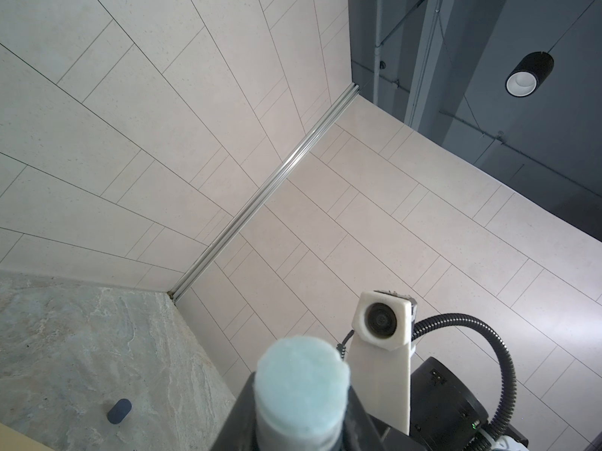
<question>Are the camera and the spot at pixel (250, 331) separated by more than 20 inches?</question>
<answer>Yes</answer>
<question>Camera distance of the spot at pixel (87, 118)? In inches, please.</question>
<answer>It's roughly 18 inches from the lens.</answer>
<question>Taking depth into account, what's the distance between the spot at pixel (87, 118) and the spot at pixel (189, 39)? In inches, please.</question>
<answer>That's roughly 9 inches.</answer>
<question>Taking the spot at pixel (2, 15) as the reference, how far behind it is the spot at pixel (81, 116) in depth? In inches, please.</question>
<answer>Roughly 4 inches.</answer>
